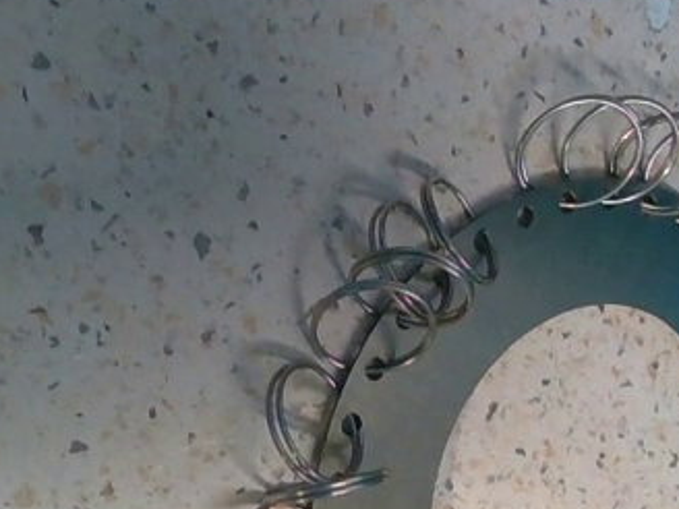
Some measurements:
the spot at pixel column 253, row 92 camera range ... 141mm
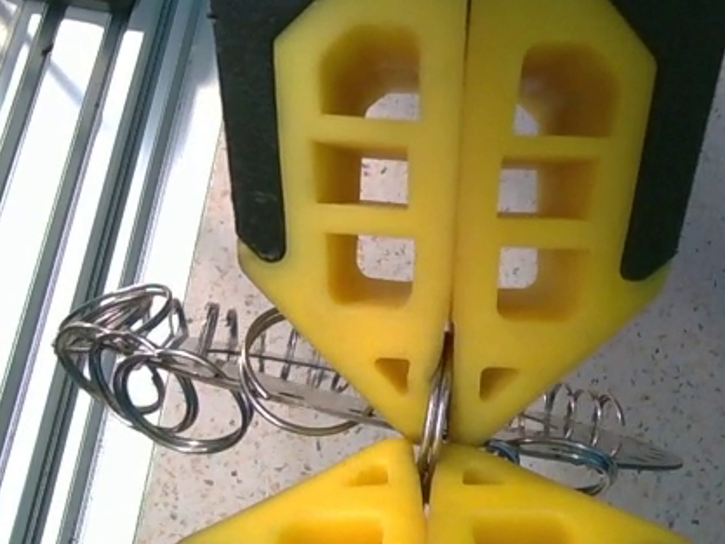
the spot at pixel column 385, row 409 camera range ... 92mm
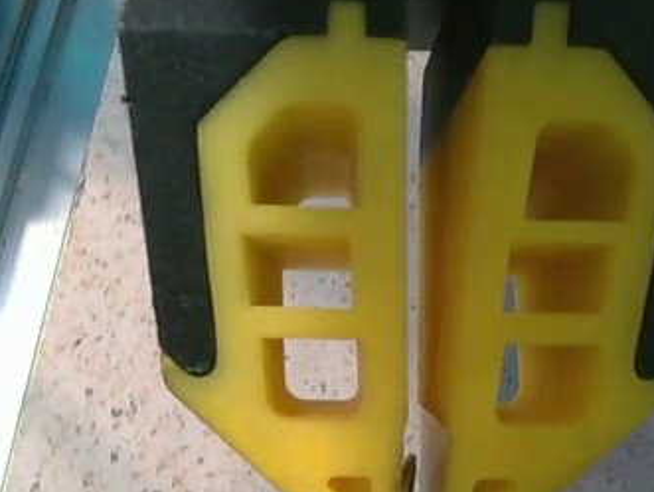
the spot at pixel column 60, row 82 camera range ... 355mm
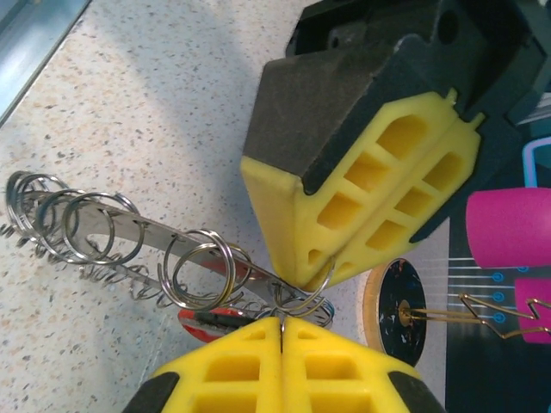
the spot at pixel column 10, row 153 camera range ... 196mm
